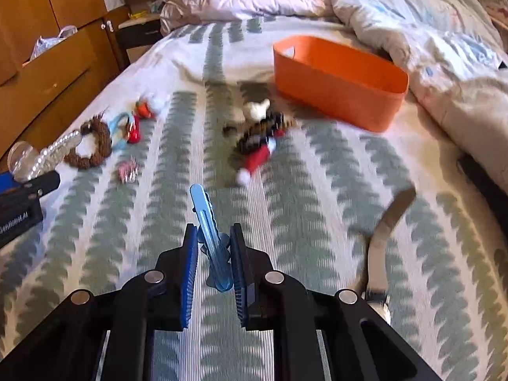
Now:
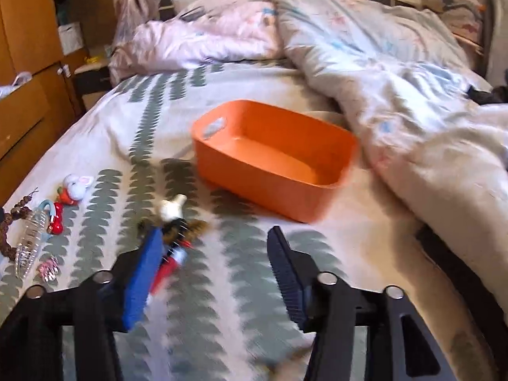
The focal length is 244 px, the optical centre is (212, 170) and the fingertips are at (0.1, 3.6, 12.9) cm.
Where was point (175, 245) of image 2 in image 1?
[270, 134]
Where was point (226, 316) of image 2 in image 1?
[321, 189]
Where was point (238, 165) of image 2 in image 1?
[319, 74]
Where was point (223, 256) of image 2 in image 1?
[309, 146]
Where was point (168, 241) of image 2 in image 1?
[264, 128]
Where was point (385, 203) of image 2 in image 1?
[431, 128]
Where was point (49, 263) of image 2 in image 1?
[128, 165]
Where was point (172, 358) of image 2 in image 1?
[276, 230]
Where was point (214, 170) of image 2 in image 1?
[293, 83]
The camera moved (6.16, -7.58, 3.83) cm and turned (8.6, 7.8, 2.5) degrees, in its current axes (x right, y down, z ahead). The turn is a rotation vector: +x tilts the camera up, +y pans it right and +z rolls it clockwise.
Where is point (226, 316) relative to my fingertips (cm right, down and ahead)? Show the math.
Match in image 1: (321, 189)
Lens distortion: too large to triangulate
Depth by eye ≈ 17.7 cm
Right of the camera ≈ 1.1 cm
Down from the camera ≈ 12.2 cm
From the fingertips = (right, down, depth) − fingertips = (1.1, 12.2, 17.7) − (0.1, 3.6, 12.9) = (1.0, 8.6, 4.8) cm
Between the fingers? no
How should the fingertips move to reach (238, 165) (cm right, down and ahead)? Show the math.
Match in image 1: (319, 74)
Lens distortion: too large to triangulate
Depth by eye ≈ 25.2 cm
Right of the camera = (x − centre x) × depth ÷ focal length = (238 − 212) × 25.2 ÷ 244 = 2.7 cm
Down from the camera = (y − centre y) × depth ÷ focal length = (165 − 170) × 25.2 ÷ 244 = -0.5 cm
From the fingertips = (right, down, depth) − fingertips = (2.7, -0.5, 25.2) − (0.1, 3.6, 12.9) = (2.6, -4.1, 12.3) cm
Between the fingers? no
